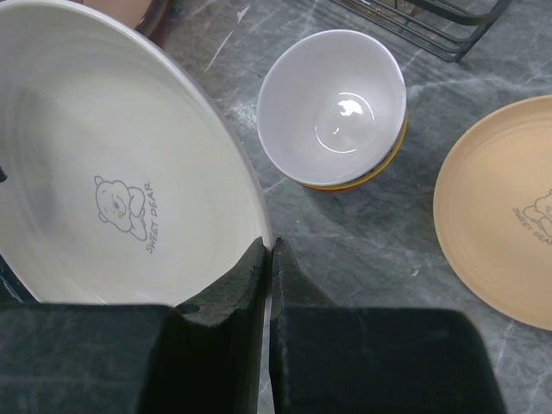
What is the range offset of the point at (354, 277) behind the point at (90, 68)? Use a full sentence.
Relative to the camera, the point at (354, 277) is deeper than the point at (90, 68) by 0.192 m.
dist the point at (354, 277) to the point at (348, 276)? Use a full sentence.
The straight-line distance between the point at (354, 277) and the point at (348, 276) is 0.005 m.
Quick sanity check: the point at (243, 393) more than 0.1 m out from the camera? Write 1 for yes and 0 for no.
0
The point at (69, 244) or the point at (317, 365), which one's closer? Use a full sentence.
Of the point at (317, 365) and the point at (69, 244), nearest the camera position is the point at (317, 365).
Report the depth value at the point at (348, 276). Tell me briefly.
The depth of the point at (348, 276) is 0.348 m.
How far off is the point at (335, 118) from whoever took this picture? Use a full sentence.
The z-distance from the camera to the point at (335, 118) is 0.303 m.
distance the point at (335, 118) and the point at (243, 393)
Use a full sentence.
Going straight from the point at (335, 118) to the point at (243, 393) covers 0.265 m.
